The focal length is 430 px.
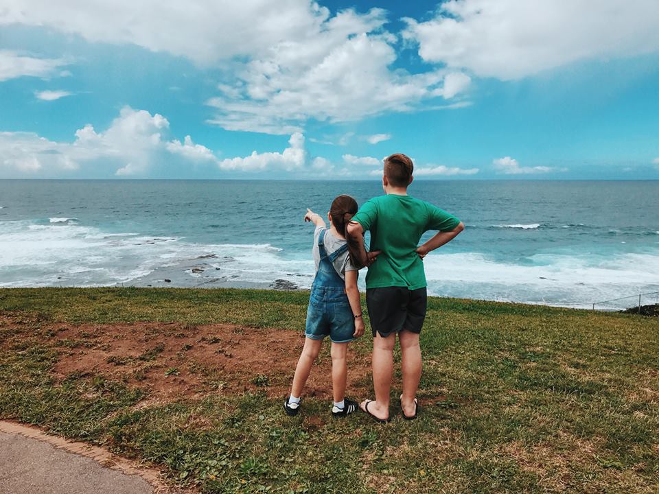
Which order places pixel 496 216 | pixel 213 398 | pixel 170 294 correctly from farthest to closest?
pixel 496 216, pixel 170 294, pixel 213 398

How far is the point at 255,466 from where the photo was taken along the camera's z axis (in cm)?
339

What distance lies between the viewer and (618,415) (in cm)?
417

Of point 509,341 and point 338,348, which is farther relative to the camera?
point 509,341

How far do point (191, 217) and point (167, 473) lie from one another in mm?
62719

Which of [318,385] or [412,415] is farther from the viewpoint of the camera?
[318,385]

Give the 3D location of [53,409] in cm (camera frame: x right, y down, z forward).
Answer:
(-273, 160, 421)

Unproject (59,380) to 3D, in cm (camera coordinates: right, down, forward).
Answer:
(-309, 153, 488)

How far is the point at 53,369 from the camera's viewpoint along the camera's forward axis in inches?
205

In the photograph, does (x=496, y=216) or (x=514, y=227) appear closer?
(x=514, y=227)

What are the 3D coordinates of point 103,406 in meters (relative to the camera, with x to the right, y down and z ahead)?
(-2.28, 1.61, 4.29)

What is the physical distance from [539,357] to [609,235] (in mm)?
48880

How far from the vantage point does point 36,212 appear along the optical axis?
216 feet

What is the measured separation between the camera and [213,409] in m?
4.23

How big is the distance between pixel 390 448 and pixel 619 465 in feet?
5.88

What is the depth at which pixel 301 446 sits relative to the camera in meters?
3.68

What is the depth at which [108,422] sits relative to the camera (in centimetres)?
397

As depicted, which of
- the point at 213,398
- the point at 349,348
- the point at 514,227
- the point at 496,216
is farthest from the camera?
the point at 496,216

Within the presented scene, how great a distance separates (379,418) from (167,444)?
1910 millimetres

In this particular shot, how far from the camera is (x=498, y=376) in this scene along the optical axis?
5254 millimetres

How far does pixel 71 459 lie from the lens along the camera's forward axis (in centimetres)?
348

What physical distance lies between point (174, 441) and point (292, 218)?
60.1 meters

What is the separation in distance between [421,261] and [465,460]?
169 cm
